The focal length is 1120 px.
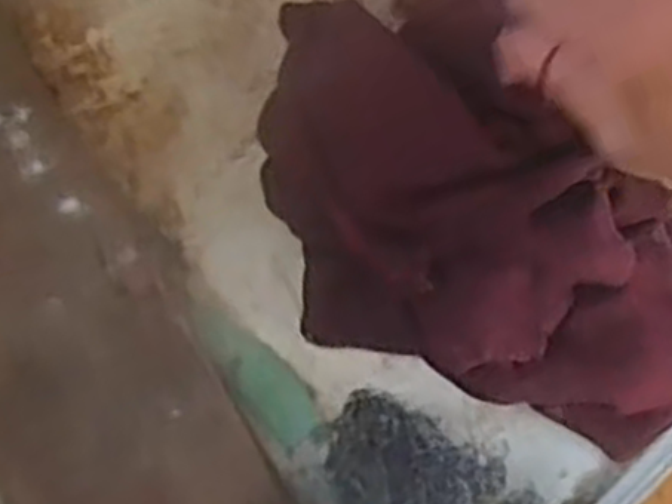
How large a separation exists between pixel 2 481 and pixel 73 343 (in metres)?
0.054

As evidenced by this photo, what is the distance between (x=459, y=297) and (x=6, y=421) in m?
0.169

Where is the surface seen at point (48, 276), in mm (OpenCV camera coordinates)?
(-104, 8, 431)

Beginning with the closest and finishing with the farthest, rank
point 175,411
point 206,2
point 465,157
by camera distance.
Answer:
point 465,157 < point 175,411 < point 206,2

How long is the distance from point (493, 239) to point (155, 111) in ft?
0.509

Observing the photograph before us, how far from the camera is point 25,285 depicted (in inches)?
17.00

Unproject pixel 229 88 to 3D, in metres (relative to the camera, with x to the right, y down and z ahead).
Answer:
(-0.042, -0.066, 0.455)

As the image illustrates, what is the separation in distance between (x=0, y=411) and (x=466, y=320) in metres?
0.171

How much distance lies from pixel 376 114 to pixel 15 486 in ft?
0.612

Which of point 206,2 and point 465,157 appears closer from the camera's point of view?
point 465,157

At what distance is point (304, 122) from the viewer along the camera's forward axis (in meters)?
0.394

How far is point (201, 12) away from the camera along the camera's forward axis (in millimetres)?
461

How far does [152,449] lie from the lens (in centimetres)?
41.7

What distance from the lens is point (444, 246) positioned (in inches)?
15.39

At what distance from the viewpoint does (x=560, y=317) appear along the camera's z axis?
15.87 inches

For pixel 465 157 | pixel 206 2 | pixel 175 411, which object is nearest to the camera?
pixel 465 157

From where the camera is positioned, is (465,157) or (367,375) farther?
(367,375)

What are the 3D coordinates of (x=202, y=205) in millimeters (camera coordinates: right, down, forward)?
(-51, -19, 448)

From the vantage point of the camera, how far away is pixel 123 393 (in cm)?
42.0

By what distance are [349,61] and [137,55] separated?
0.383ft

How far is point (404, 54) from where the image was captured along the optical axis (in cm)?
37.9

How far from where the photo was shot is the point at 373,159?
383 mm
